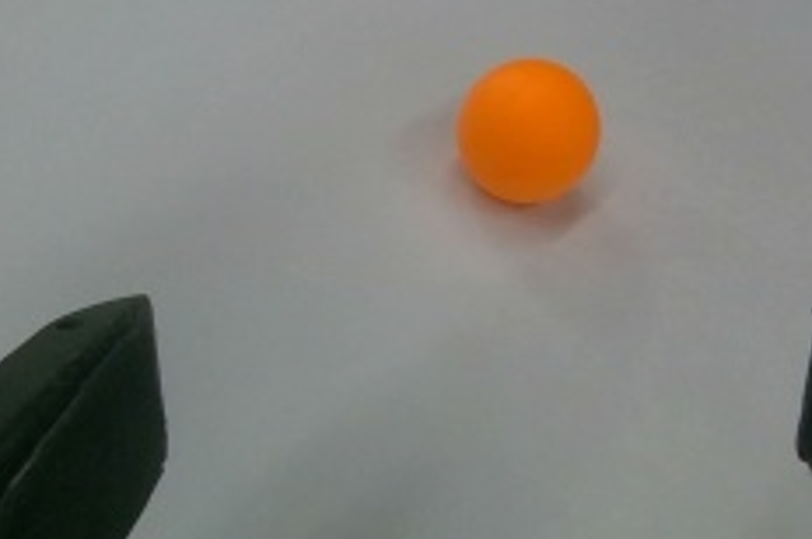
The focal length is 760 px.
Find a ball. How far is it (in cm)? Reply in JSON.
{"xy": [526, 131], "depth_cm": 19.6}
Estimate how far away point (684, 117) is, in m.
0.26
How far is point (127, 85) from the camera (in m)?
0.23
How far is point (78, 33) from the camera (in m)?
0.24
